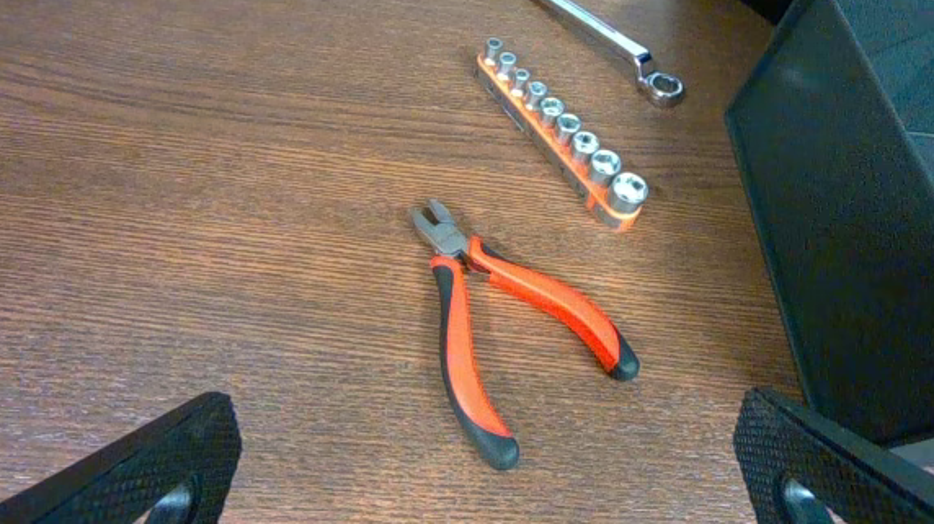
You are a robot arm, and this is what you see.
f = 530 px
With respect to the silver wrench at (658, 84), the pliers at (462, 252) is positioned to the left in the frame.
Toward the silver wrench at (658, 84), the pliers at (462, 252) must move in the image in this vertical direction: up.
